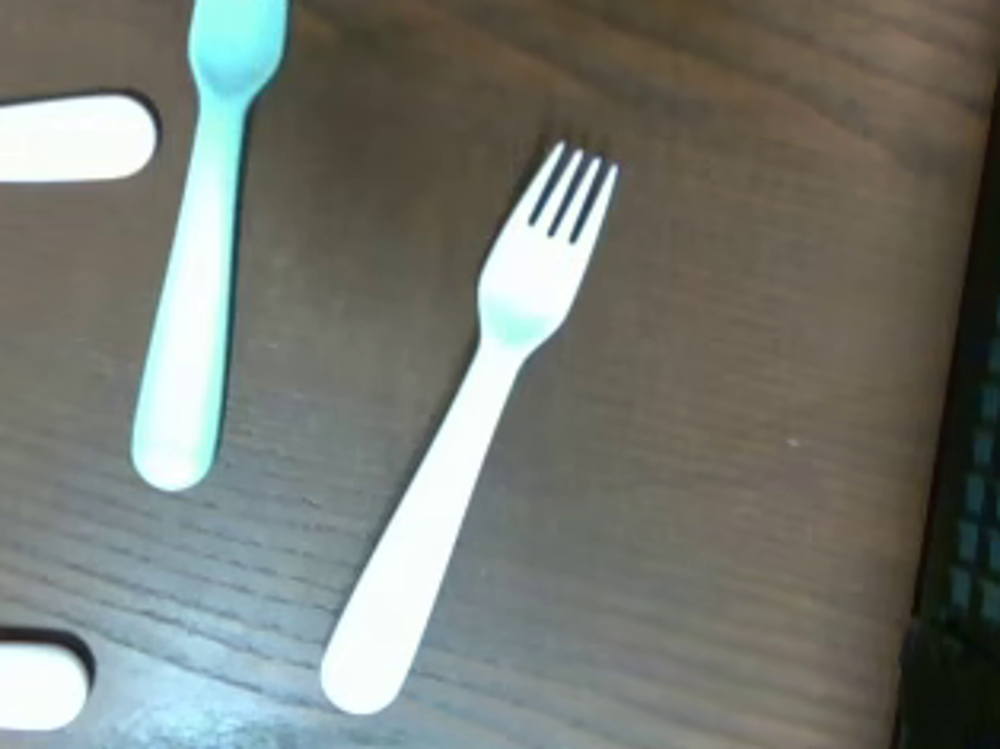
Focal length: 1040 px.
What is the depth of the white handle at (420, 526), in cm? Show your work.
True size ≈ 10.7 cm
Opposite edges: (347, 711), (494, 344)
Size in pixels = √((494 − 347)² + (711 − 344)²) = 395 px
Depth = focal length × true size ÷ size in pixels = 1040 × 10.7 ÷ 395 = 28.2 cm
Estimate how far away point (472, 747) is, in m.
0.281
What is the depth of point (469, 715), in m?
0.281
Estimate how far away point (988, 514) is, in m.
0.260
